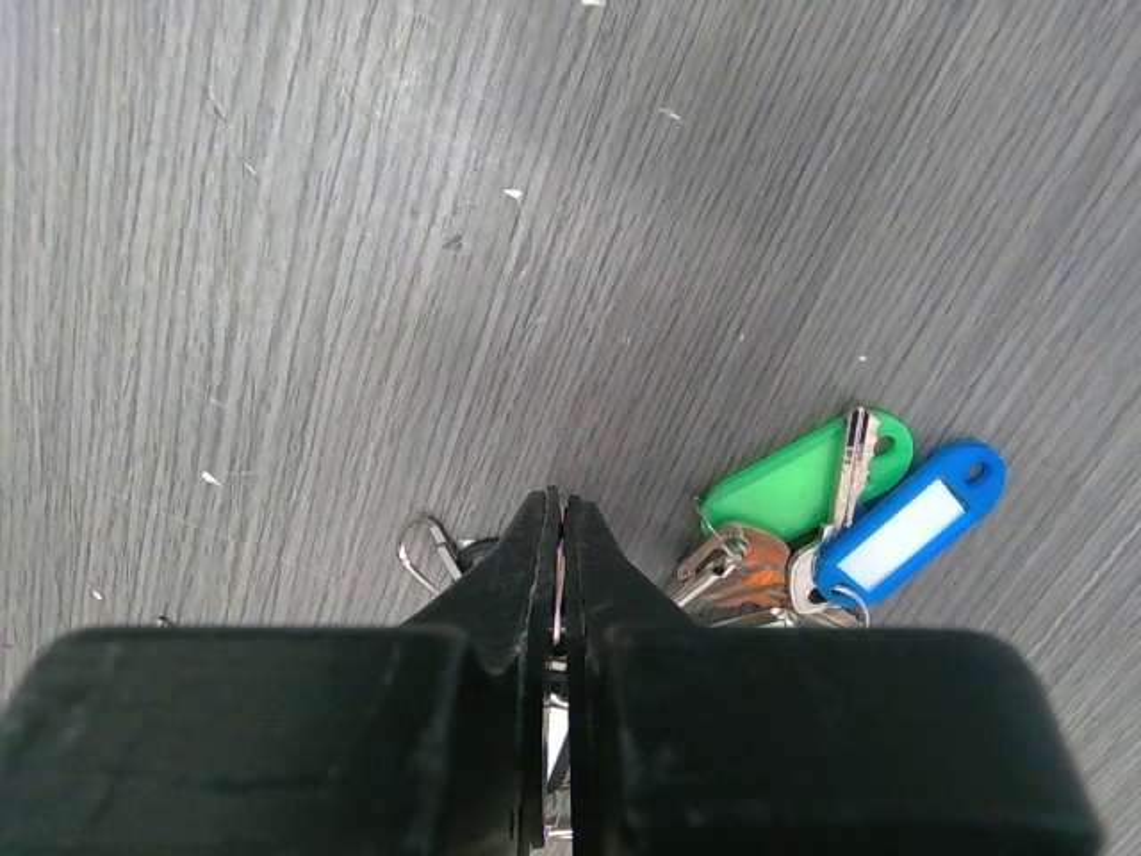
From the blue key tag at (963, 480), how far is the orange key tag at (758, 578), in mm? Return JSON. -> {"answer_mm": 50}
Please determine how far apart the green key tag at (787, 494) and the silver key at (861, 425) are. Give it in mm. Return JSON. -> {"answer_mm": 22}
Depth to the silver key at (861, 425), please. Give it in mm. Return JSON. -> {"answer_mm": 144}
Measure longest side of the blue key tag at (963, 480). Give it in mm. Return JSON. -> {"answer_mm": 48}
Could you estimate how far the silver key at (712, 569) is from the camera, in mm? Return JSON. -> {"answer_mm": 163}
